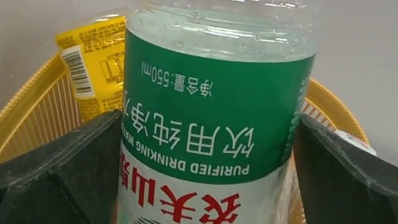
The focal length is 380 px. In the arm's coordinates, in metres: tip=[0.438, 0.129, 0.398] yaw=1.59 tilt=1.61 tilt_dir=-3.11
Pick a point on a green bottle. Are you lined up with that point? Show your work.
Green bottle: at (216, 100)
Going straight down, the gripper lands at: (208, 119)
Error right in the picture ≈ -0.006 m (measured parallel to the ground, though from here the point appears right of the landing spot)
Error up in the picture ≈ -0.020 m (measured parallel to the ground, though from here the point appears above the landing spot)
Picture right, in the arm's axes = (cos(yaw), sin(yaw)) = (cos(1.59), sin(1.59)) = (-0.019, 1.000)
Picture up, in the arm's axes = (-sin(yaw), cos(yaw)) = (-1.000, -0.019)
Move = error right * picture right + error up * picture up = -0.006 * (-0.019, 1.000) + (-0.020) * (-1.000, -0.019) = (0.020, -0.006) m
Goal = tip + move = (0.438, 0.129) + (0.020, -0.006) = (0.458, 0.123) m
Distance to move = sqrt(0.020^2 + (-0.006)^2) = 0.021 m
Lined up (within 0.02 m)? 0.021 >= 0.02, so no
